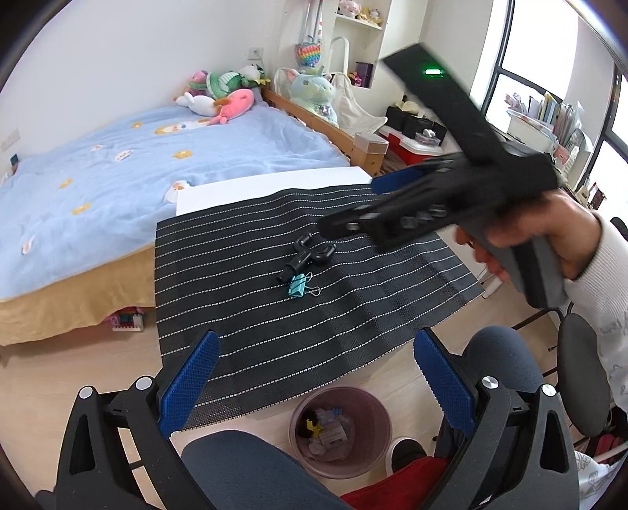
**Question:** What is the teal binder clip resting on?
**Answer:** The black striped mat

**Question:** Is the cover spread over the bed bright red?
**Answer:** No, it's light blue.

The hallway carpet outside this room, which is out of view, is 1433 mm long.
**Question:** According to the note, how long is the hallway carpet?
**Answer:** The hallway carpet is 1433 mm long.

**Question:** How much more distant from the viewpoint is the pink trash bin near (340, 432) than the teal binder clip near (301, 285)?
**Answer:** 0.252 meters

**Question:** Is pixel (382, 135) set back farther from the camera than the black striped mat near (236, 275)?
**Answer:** Yep

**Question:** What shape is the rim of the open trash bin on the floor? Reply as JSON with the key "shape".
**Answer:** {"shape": "round"}

